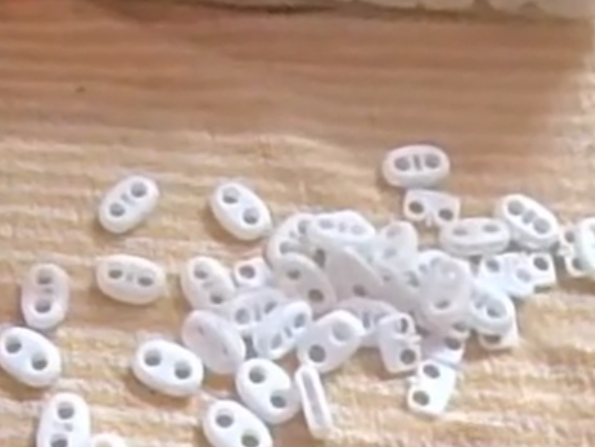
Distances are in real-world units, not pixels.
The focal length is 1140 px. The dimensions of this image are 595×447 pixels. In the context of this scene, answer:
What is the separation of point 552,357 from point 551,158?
2.99 inches

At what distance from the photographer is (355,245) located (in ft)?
1.202

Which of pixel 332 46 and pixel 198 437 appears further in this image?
pixel 332 46

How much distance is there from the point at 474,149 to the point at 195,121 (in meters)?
0.098

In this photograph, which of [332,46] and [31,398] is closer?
[31,398]

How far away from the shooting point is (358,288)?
1.208ft

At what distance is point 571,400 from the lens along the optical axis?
0.361m

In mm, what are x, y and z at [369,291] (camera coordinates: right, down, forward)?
(23, 22, 368)

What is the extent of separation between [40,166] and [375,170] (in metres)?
0.115

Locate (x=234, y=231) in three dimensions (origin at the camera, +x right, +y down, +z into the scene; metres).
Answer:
(-0.021, 0.003, 0.378)

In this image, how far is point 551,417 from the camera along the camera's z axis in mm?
359

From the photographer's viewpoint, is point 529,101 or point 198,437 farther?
point 529,101

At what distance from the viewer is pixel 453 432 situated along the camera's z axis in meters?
0.351

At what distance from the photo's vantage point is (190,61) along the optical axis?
41.3 cm

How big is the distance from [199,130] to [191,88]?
0.061 feet

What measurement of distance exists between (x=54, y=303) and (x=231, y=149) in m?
0.085

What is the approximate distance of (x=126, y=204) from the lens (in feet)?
1.233

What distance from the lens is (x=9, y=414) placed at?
1.124 feet

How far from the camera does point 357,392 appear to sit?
14.06 inches

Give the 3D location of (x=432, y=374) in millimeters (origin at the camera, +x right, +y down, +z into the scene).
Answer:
(41, 47, 360)

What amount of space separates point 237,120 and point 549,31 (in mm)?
120
